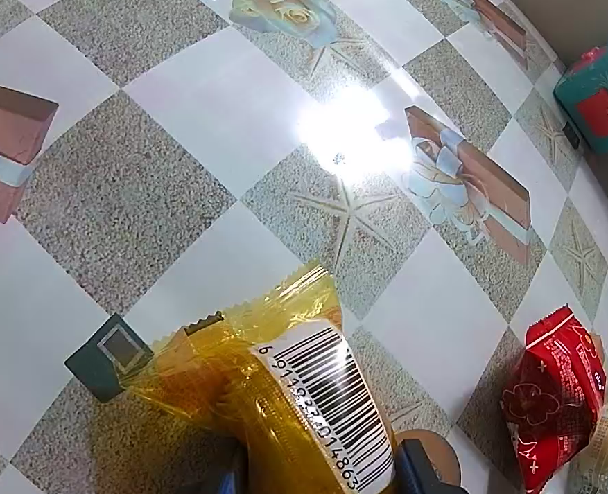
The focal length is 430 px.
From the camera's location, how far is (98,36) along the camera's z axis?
5.99 inches

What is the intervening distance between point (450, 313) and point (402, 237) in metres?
0.041

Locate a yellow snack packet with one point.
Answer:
(311,454)

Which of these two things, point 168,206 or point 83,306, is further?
point 168,206

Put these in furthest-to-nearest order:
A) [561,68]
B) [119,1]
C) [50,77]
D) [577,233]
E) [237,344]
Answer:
[561,68] → [577,233] → [119,1] → [50,77] → [237,344]

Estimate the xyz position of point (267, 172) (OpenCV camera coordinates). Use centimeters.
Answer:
(-1.4, -2.9, 16.5)

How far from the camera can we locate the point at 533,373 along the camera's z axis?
159 mm

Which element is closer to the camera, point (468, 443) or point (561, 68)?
point (468, 443)

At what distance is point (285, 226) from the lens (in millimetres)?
163

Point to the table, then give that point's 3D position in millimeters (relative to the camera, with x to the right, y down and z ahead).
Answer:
[179, 141], at (-46, -42, 155)

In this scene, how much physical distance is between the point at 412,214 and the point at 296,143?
0.061 meters

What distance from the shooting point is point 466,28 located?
0.850ft

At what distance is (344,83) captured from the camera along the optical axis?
0.194 m

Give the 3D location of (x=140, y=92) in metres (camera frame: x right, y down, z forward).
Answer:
(-0.064, -0.064, 0.153)

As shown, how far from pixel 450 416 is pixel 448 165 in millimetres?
123

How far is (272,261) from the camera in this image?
15.6 cm

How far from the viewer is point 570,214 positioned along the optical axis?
0.252m

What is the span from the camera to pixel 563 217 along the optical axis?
0.246 meters

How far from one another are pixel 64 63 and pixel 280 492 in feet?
0.575
